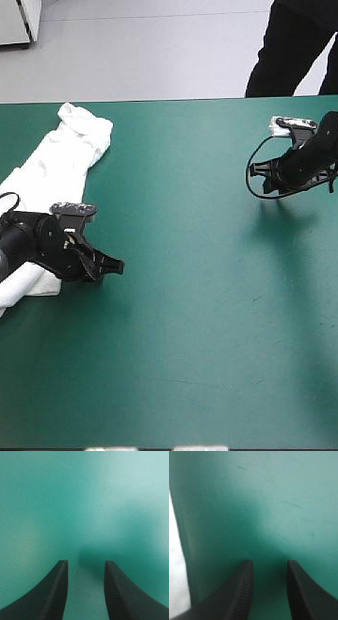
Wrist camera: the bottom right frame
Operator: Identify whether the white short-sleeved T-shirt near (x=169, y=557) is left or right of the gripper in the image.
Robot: Left.
